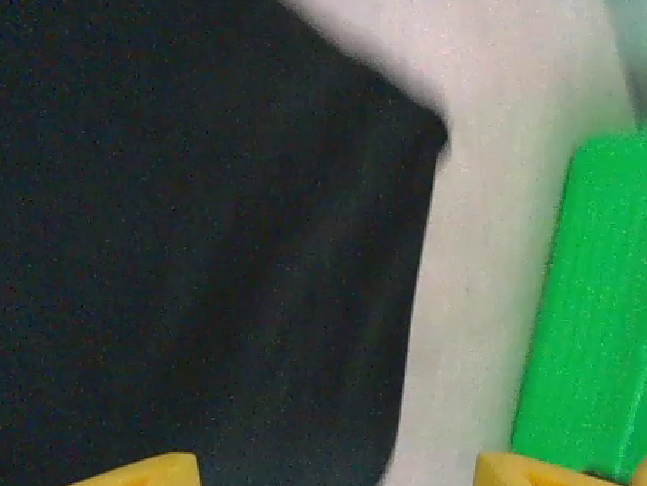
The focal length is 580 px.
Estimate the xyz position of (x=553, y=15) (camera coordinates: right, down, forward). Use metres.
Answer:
(0.158, -0.156, 0.398)

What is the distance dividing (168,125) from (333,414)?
0.187 metres

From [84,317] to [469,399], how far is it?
1.065 feet

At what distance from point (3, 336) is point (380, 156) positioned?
0.624ft

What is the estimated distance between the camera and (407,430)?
1.275 ft

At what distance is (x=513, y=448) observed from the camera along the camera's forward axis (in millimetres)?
512

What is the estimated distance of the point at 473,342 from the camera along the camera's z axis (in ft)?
1.398

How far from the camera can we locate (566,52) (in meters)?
0.424

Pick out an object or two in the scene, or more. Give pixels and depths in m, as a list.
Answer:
- t-shirt (120, 205): 0.206 m

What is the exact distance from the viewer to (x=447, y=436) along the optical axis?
17.01 inches

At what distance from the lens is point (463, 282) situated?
39.5 centimetres

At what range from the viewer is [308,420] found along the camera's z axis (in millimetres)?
306

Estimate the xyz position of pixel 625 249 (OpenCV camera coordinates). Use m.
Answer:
(0.222, 0.005, 0.420)

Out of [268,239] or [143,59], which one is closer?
[143,59]

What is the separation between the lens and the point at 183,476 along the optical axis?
0.082m

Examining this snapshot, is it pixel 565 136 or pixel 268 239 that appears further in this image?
pixel 565 136

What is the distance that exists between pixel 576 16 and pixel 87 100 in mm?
369

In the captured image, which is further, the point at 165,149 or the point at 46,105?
the point at 165,149
